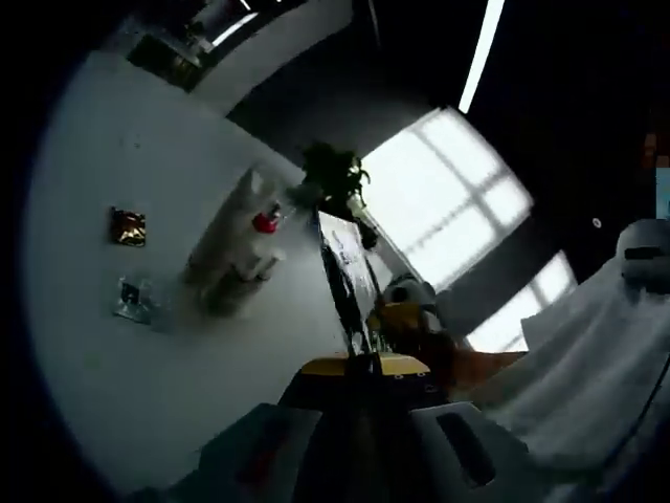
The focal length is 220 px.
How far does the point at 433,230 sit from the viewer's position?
7.435 feet

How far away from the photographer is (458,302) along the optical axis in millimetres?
2187

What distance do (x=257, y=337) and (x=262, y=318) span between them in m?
0.045

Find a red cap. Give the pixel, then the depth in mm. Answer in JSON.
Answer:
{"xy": [266, 222], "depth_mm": 265}

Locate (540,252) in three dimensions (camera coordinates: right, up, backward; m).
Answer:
(2.146, 0.074, -1.931)

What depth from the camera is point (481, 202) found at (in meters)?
2.123

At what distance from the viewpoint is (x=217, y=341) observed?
223 mm

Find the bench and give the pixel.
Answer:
(125, 346)

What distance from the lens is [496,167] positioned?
6.677ft

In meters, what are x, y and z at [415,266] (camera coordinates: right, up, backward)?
(0.626, -0.089, -2.331)

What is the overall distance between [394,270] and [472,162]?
1.545 meters

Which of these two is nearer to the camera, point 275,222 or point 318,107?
point 275,222

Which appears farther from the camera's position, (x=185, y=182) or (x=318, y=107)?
(x=318, y=107)

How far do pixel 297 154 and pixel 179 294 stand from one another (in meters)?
2.607

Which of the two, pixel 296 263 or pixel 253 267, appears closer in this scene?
pixel 253 267

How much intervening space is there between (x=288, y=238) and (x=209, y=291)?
372 mm

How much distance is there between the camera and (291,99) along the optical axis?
2374 mm

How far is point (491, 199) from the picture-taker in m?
2.086

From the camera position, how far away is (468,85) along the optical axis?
143.4 centimetres
